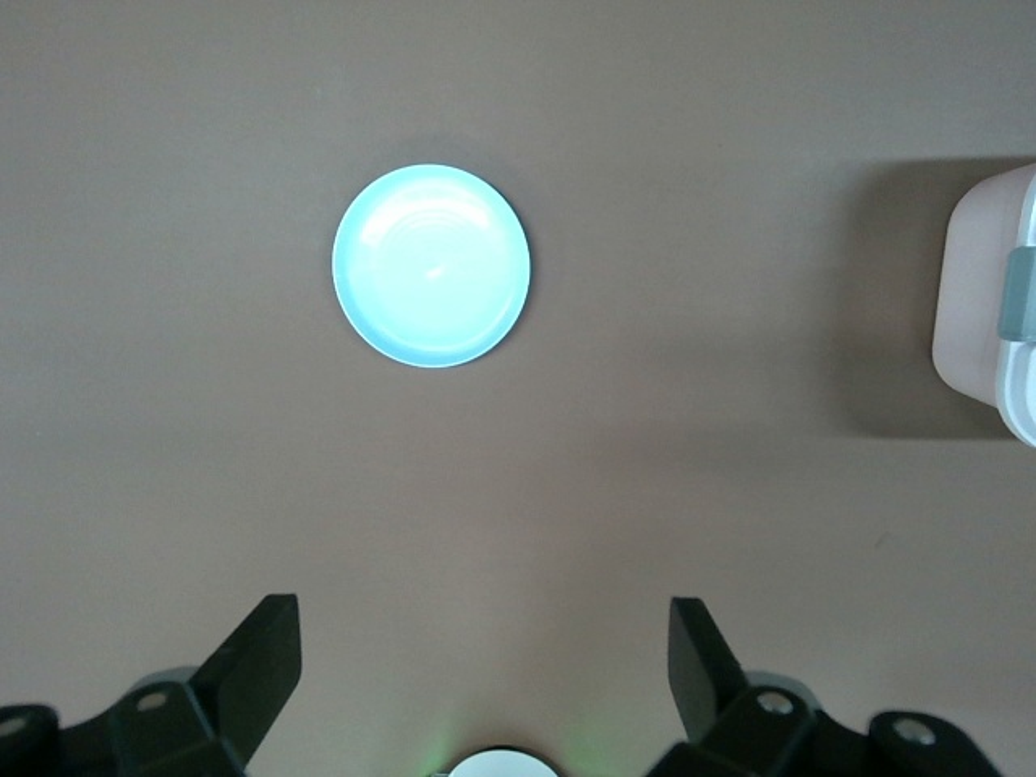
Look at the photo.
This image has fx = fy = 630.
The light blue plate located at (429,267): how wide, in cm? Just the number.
18.6

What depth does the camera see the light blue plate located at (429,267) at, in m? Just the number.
0.595

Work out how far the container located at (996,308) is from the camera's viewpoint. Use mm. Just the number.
475

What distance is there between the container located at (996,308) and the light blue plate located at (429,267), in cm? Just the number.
46.9

